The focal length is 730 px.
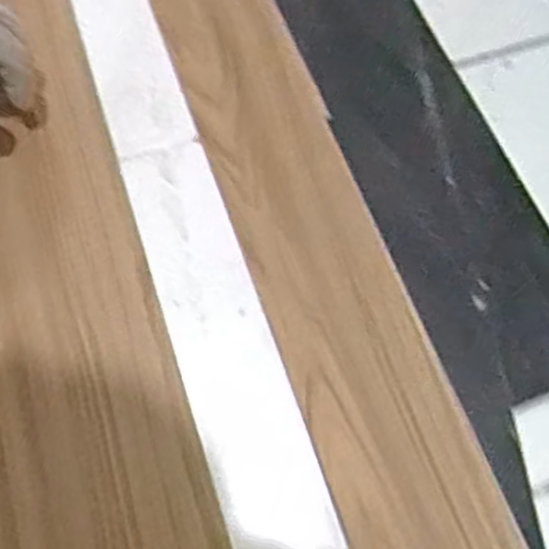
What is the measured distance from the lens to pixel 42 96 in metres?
0.541

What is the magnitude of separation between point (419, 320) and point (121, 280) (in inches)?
7.94

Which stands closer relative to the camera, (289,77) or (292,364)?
(292,364)

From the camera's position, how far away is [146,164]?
0.537m

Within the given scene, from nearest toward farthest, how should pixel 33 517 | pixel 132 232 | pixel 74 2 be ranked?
pixel 33 517 → pixel 132 232 → pixel 74 2

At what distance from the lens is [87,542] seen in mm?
453

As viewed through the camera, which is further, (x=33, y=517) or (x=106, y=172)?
(x=106, y=172)

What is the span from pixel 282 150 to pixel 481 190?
14.5 centimetres

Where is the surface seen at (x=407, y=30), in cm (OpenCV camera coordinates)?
(10.6, -19.5, 57.7)

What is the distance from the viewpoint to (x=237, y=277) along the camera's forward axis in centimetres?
50.7

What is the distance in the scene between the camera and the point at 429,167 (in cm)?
52.8

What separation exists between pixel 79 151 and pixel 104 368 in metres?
0.162

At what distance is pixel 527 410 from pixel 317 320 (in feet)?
0.470

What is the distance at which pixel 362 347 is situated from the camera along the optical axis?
48.5 centimetres

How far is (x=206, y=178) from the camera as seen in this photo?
535 mm

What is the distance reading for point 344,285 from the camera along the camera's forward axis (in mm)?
498

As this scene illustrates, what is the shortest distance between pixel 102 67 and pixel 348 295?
10.42 inches

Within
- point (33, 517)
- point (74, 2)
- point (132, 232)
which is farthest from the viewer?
point (74, 2)

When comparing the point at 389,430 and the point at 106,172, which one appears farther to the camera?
the point at 106,172

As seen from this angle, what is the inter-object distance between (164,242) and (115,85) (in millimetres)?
139

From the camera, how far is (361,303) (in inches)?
19.38

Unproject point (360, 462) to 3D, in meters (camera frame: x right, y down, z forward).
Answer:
(0.053, 0.116, 0.468)

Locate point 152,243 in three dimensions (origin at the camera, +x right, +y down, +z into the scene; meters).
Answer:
(-0.086, -0.022, 0.510)
